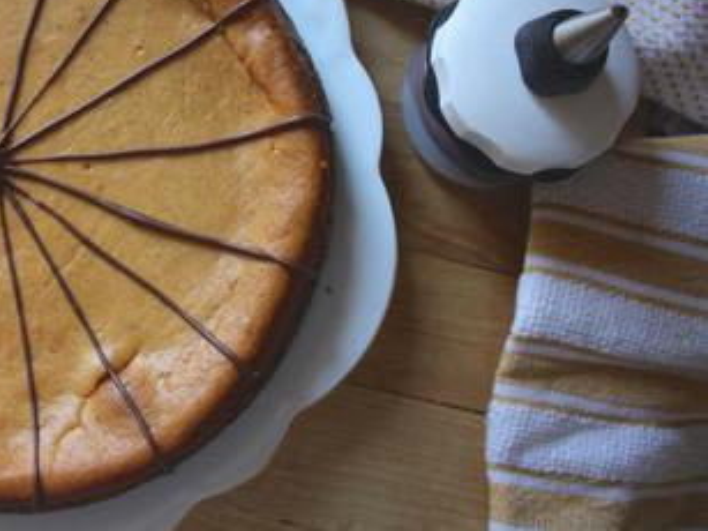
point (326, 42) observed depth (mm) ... 576
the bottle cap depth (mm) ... 538
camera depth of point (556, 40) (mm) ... 528
